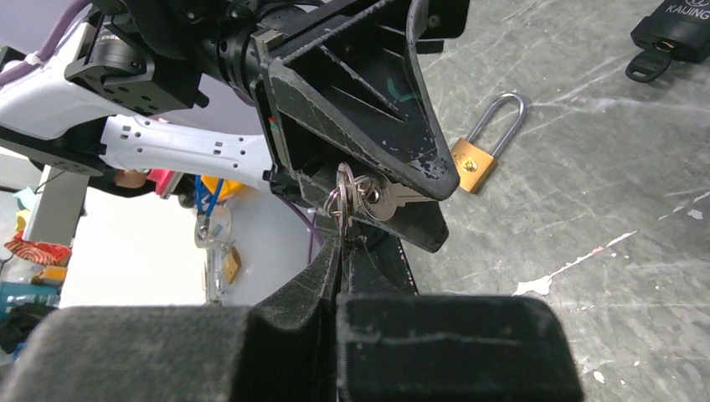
Question: Viewing this photo the right way up, on which side of the black padlock at (671, 33) does the key at (385, 196) appear: right or left?
Answer: left

Question: In a mirrored copy of this image, which would be further left, the black padlock at (671, 33) or the key at (385, 196)?
Answer: the black padlock

Question: In a re-render with exponential distance fog, which would show stronger contrast, the black padlock at (671, 33) or the key at (385, 196)?
Answer: the key

